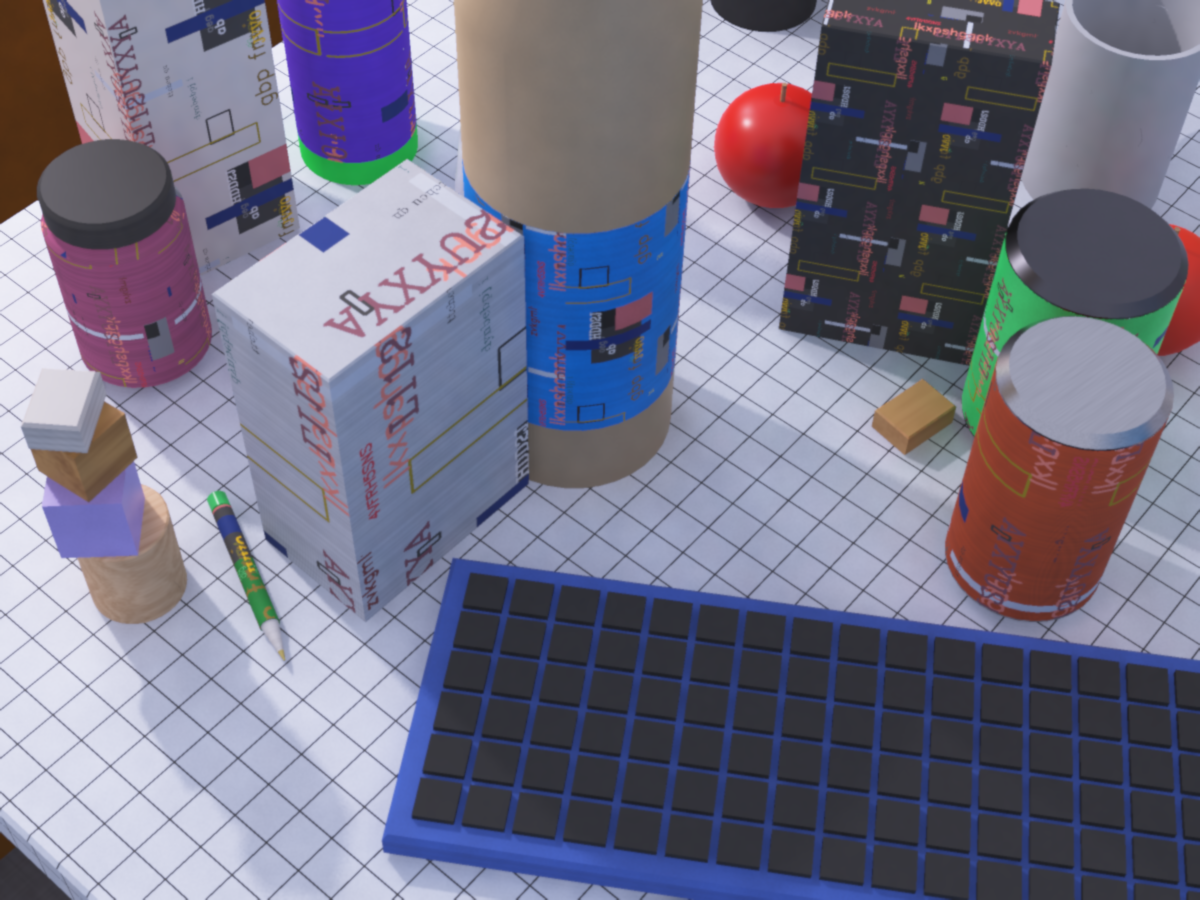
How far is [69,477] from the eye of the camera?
66.6 cm

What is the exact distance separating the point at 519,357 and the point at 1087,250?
9.21 inches

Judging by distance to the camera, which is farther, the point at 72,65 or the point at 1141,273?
the point at 72,65

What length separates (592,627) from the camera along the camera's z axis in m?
0.72

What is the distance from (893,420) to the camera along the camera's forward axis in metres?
0.79

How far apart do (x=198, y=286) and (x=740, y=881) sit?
0.35 m

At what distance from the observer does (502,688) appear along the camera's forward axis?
0.70m

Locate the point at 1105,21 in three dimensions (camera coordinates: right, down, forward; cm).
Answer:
(24.7, -21.0, 87.3)

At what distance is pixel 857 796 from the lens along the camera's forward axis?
67.1cm

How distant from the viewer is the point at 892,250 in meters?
0.79

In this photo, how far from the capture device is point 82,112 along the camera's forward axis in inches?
32.48

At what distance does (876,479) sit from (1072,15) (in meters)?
0.24

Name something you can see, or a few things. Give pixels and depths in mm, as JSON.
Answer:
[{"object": "keyboard", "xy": [790, 750], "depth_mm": 682}, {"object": "block", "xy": [63, 410], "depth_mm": 645}]

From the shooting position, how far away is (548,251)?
26.31 inches

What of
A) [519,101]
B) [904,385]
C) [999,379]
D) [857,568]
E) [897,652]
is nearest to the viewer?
[519,101]

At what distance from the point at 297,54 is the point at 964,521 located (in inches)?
15.02

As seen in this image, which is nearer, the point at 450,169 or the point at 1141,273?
the point at 1141,273

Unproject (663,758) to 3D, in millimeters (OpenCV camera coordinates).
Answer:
(24, 117, 679)
